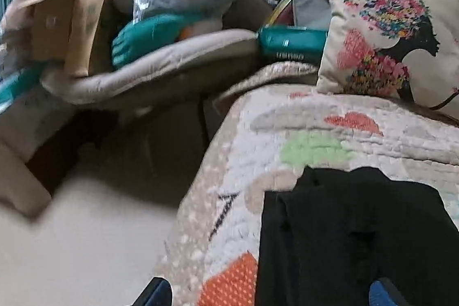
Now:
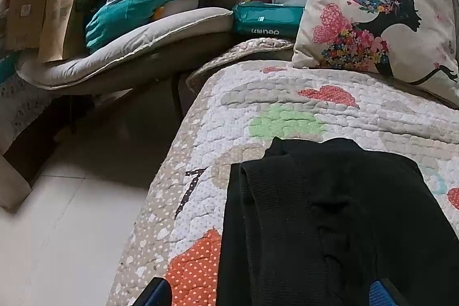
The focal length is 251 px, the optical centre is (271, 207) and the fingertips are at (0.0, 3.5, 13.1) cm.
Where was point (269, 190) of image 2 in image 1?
[306, 220]
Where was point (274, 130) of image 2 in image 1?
[303, 157]
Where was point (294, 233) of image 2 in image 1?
[329, 260]
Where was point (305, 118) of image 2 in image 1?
[332, 145]
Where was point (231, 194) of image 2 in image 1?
[267, 220]
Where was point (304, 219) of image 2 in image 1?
[339, 248]
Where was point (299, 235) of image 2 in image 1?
[334, 262]
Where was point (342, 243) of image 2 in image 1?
[373, 269]
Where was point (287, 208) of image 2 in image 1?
[322, 237]
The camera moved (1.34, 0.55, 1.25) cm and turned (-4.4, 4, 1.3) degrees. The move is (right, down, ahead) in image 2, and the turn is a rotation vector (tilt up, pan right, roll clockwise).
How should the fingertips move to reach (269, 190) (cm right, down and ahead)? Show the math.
Match in image 1: (306, 220)
Lens distortion: small
With the camera's turn undone = (306, 220) rotated by (4.4, -4, -1.3) degrees = (288, 200)
Disparity in x = 288 - 269 = 19 px
Pixels from centre = 288 - 271 = 17 px
Depth = (focal length * move right - pixels from centre * move ahead) / disparity = (251 * 1.34 - 17 * 1.25) / 19 = (336.34 - 21.25) / 19 = 315.09 / 19 = 16.6 cm
Right of the camera = (x - centre x) * depth / focal length = (269 - 271) * 16.6 / 251 = -0.1 cm
Down from the camera = (y - centre y) * depth / focal length = (190 - 207) * 16.6 / 251 = -1.1 cm
Offset = (right, down, depth) - fingertips = (-0.1, -1.1, 16.6) - (0.0, 3.5, 13.1) = (-0.1, -4.6, 3.5) cm
Would closing now pinch that exact spot? no
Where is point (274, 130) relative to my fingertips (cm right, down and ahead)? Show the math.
Match in image 1: (303, 157)
Lens distortion: too large to triangulate
Depth by eye ≈ 29.0 cm
Right of the camera ≈ 0.4 cm
Down from the camera ≈ -9.3 cm
Offset = (right, down, depth) - fingertips = (0.4, -9.3, 29.0) - (0.0, 3.5, 13.1) = (0.4, -12.8, 15.9) cm
Would closing now pinch that exact spot? no
